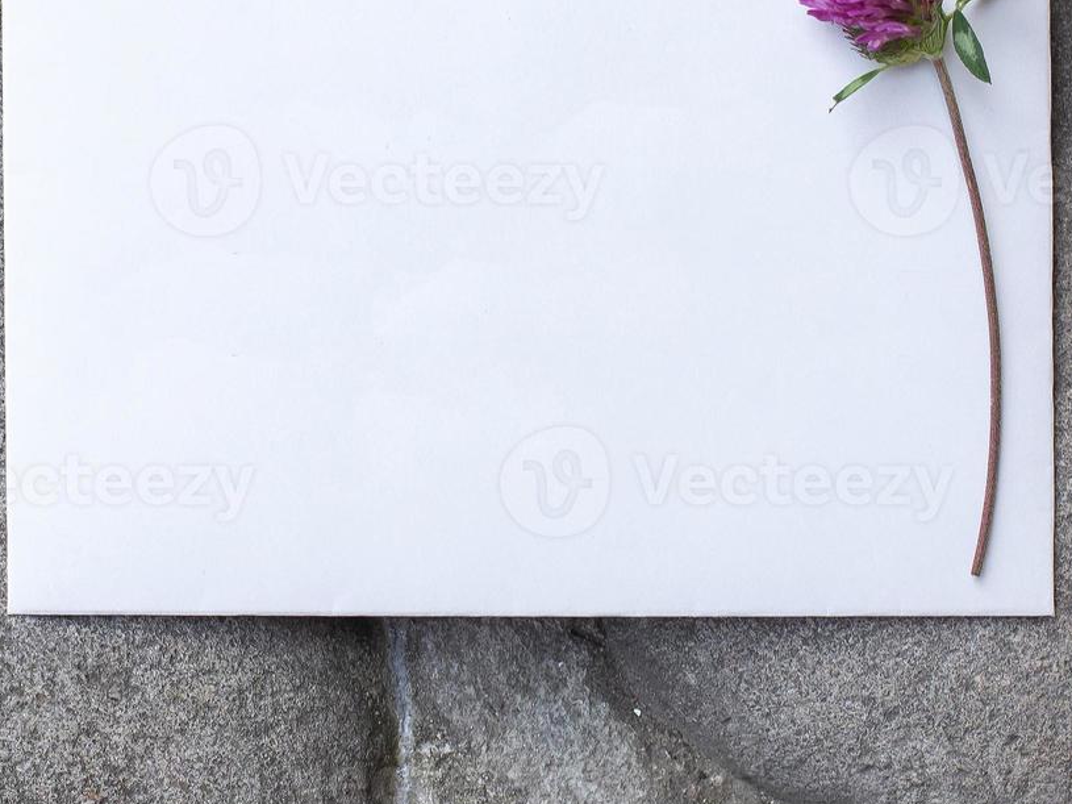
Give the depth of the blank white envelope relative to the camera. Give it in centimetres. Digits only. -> 30
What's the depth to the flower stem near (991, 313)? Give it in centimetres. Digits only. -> 30
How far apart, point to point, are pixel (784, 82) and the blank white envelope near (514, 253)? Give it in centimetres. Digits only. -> 5
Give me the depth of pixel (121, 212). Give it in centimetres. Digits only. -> 30
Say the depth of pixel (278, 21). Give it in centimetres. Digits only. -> 30
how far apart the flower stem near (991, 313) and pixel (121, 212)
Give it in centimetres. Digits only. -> 14
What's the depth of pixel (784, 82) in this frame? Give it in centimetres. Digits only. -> 30
